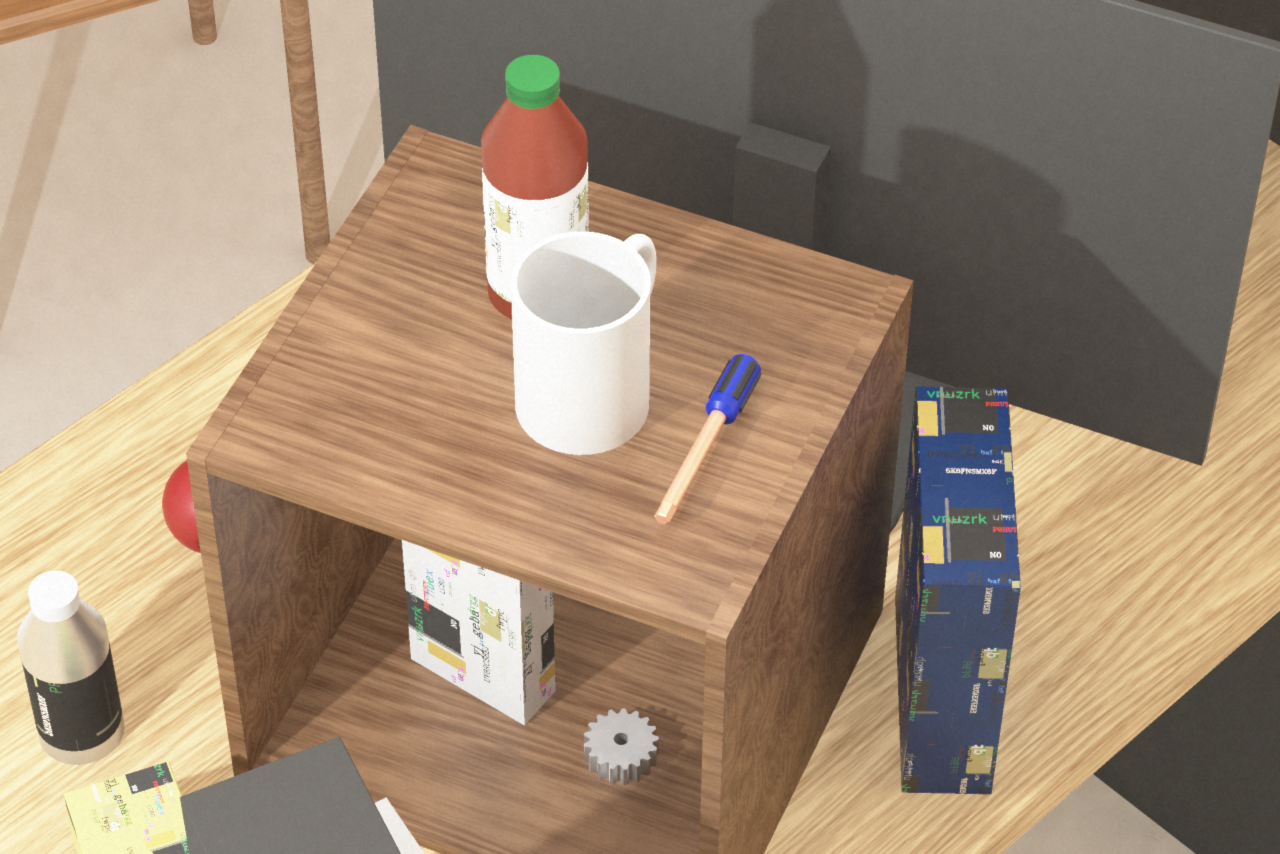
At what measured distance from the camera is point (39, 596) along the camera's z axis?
209.5 cm

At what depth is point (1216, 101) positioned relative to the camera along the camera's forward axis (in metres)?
2.01

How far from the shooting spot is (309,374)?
1983mm

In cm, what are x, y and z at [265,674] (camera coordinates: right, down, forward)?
(-23.5, 15.5, 214.4)

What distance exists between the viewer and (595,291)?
1.95m

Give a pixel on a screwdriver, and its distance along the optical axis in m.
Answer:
(719, 413), 1.945 m

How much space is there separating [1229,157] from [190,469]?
25.20 inches

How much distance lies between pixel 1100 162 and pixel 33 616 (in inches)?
28.02

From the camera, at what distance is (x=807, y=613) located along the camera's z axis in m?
2.04

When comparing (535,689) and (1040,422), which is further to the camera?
(1040,422)

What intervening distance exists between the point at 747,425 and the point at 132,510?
1.817 ft

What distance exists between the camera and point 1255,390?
2.40 meters

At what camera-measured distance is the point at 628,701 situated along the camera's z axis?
87.01 inches

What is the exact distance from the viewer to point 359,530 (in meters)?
2.23

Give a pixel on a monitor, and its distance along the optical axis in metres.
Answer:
[922,166], 2.145 metres

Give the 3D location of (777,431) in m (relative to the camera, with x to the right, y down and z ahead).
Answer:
(0.079, 0.003, 1.955)

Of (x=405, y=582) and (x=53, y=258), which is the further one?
(x=53, y=258)

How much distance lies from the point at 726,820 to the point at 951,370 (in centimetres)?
40.7

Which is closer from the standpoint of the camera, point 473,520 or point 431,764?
point 473,520
